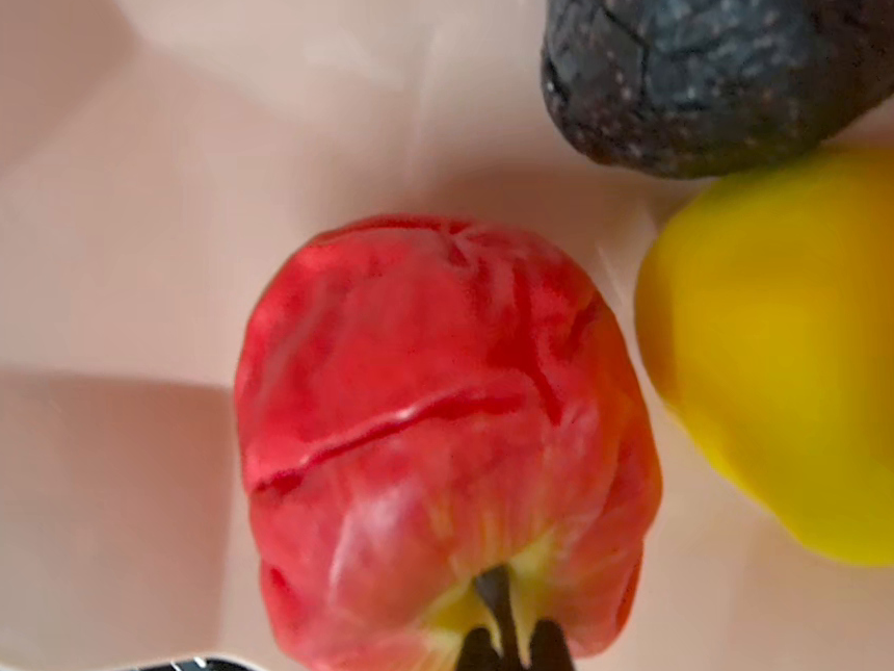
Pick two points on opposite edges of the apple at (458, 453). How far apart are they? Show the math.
Real span ~ 5.8 cm
Opposite edges: (246, 492), (648, 420)
Span in pixels = sqrt((648 - 246)**2 + (492 - 420)**2) = 408 px
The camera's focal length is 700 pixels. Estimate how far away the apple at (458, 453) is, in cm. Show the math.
Depth = focal length * real span / span in pixels = 700 * 5.8 / 408 = 10.0 cm
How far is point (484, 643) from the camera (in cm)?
8.8
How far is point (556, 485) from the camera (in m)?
0.093
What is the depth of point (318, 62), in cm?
14.2
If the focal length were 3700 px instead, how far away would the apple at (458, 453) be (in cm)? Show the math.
Depth = focal length * real span / span in pixels = 3700 * 5.8 / 408 = 52.6 cm
